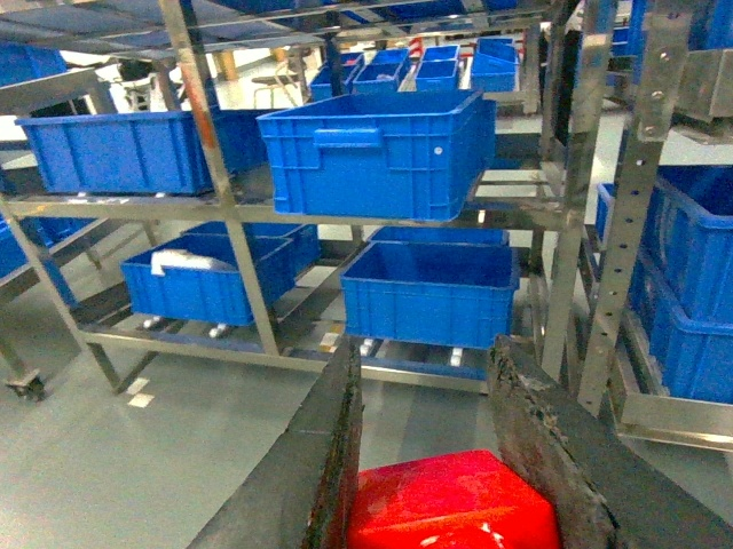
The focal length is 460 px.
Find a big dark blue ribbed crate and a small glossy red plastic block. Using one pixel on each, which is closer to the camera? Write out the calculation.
Big dark blue ribbed crate: pixel (397, 285), depth ≈ 111.5 cm
Small glossy red plastic block: pixel (462, 500), depth ≈ 7.2 cm
Comparison: 7.2 < 111.5
Answer: small glossy red plastic block
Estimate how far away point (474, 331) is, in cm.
111.4
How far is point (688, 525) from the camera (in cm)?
5.5
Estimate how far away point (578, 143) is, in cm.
71.4
